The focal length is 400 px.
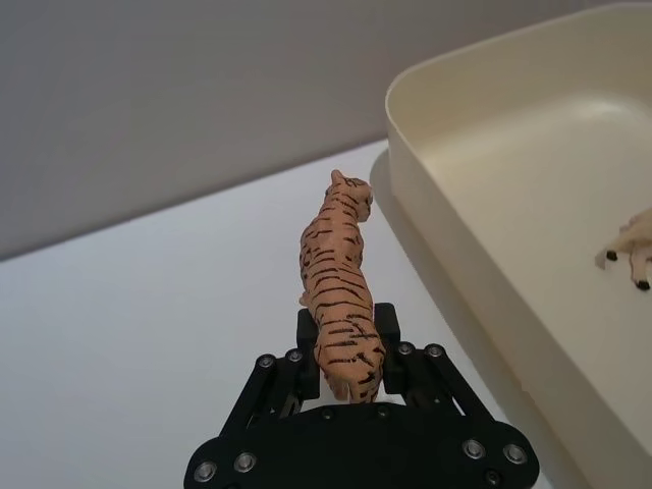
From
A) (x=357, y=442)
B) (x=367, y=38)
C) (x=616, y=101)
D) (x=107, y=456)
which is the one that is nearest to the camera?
(x=357, y=442)

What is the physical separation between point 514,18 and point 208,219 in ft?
0.899

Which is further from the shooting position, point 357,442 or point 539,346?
point 539,346

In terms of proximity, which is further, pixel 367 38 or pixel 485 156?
pixel 485 156

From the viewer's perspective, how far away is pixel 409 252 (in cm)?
30.4

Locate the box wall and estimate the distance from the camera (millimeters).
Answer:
[479,265], 221 millimeters

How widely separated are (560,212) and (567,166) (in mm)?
50

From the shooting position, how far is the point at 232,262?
28.9 centimetres

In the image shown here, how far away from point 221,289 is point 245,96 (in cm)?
13.2

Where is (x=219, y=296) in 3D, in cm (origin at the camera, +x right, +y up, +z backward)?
(-7.2, -3.5, -27.6)

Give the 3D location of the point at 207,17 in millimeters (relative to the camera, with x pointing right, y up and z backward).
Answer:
(-65, 126, -219)

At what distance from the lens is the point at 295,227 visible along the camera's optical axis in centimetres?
31.4

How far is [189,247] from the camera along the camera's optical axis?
0.964 ft

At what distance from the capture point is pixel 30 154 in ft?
0.788

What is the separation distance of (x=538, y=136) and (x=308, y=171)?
0.197 m

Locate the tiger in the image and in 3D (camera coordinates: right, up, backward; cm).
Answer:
[338,290], at (0.5, -1.8, -15.9)

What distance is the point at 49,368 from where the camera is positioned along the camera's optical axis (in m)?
0.248

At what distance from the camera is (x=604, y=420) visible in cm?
17.0

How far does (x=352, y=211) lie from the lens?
180 millimetres
